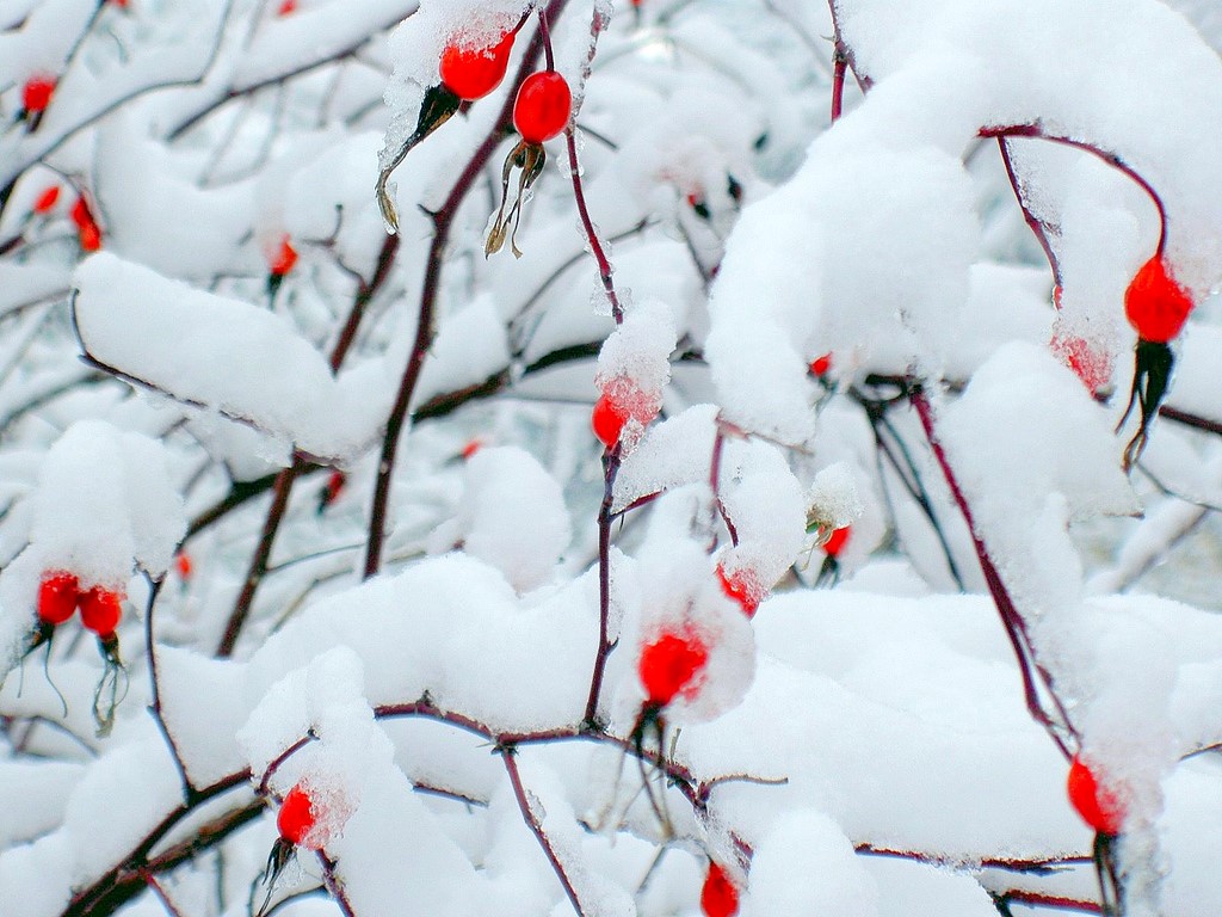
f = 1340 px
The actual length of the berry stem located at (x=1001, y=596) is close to 0.08m.
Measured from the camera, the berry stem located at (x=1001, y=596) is 0.27m away.
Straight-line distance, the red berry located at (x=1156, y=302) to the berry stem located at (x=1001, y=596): 0.07m.
